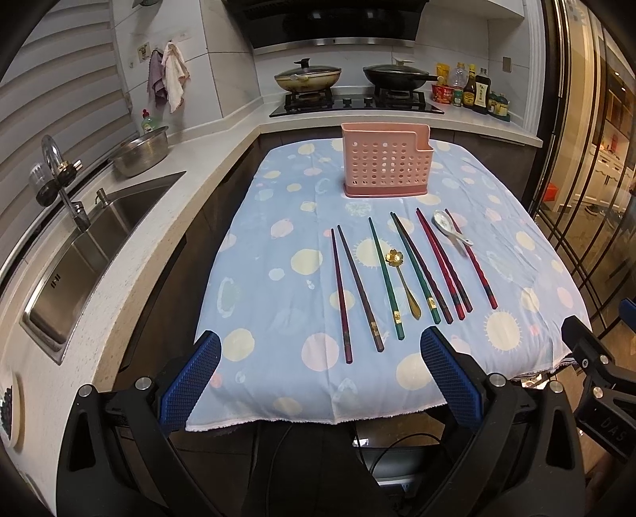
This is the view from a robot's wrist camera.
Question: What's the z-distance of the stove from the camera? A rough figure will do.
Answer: ~958 mm.

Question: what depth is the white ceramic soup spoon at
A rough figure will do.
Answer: ~394 mm.

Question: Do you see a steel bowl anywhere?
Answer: Yes.

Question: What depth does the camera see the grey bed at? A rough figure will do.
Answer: No grey bed in this image.

